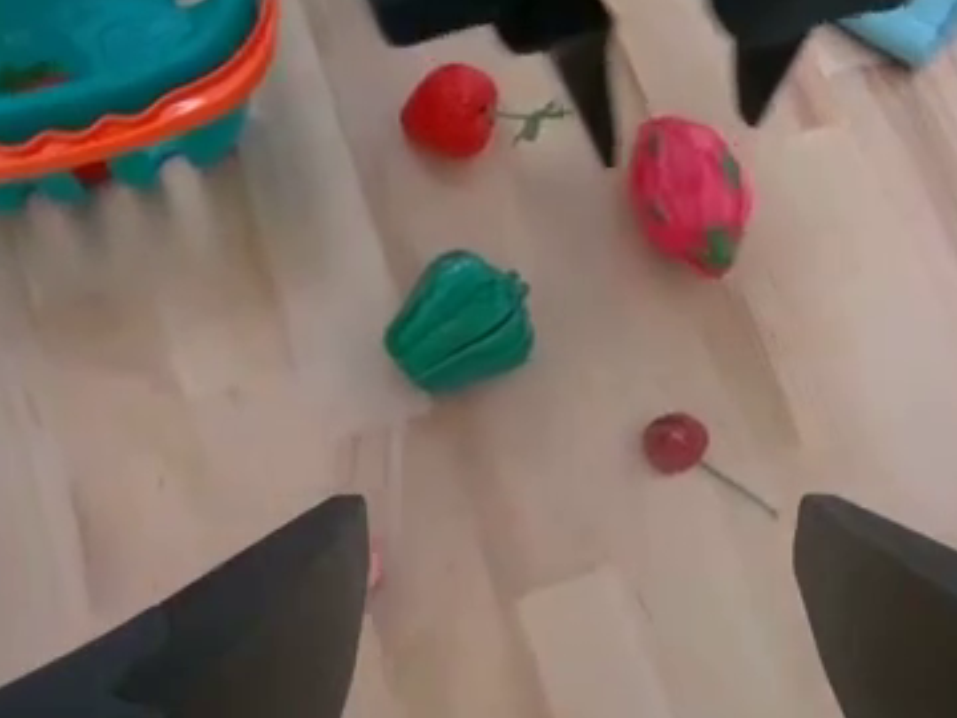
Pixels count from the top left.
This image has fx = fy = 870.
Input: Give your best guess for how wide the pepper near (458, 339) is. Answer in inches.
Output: roughly 1.9 inches
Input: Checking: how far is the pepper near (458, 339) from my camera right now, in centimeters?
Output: Roughly 31.6 centimeters.
